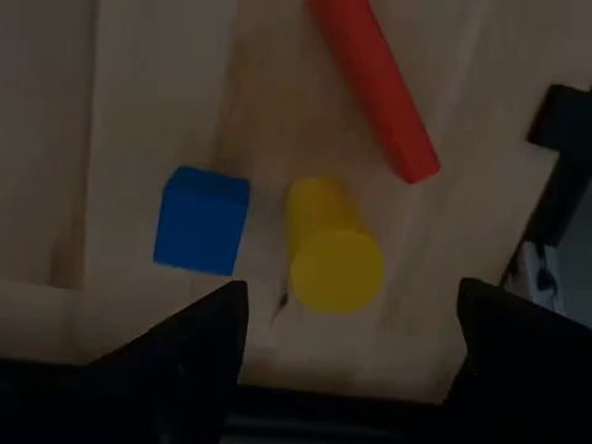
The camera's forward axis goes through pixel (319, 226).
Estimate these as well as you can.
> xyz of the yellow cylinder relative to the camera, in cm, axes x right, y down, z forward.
(0.5, 1.3, 11.7)
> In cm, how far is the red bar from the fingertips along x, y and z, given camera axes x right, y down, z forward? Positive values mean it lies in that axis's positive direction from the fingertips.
(0.8, -7.2, 1.9)
